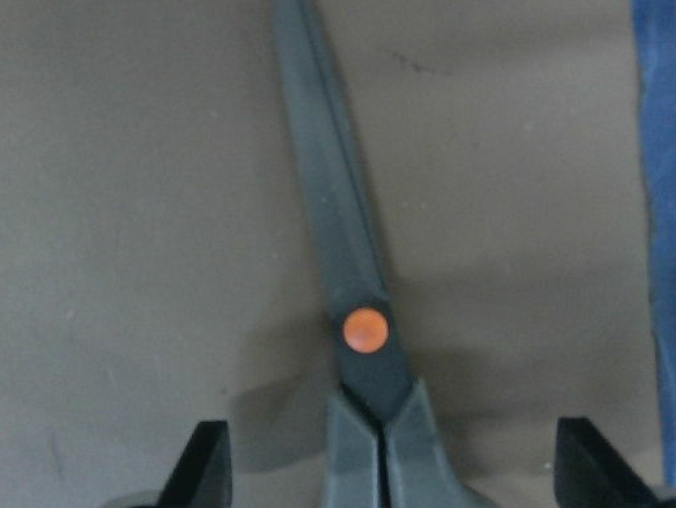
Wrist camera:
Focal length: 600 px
Query: What distance separates point (607, 276) from the camera?
A. 23 cm
B. 35 cm
C. 14 cm
Result: C. 14 cm
Query: What's the depth to point (510, 59)?
A. 6 cm
B. 29 cm
C. 14 cm
Result: C. 14 cm
Query: what depth is point (141, 199) at
A. 14 cm
B. 28 cm
Result: A. 14 cm
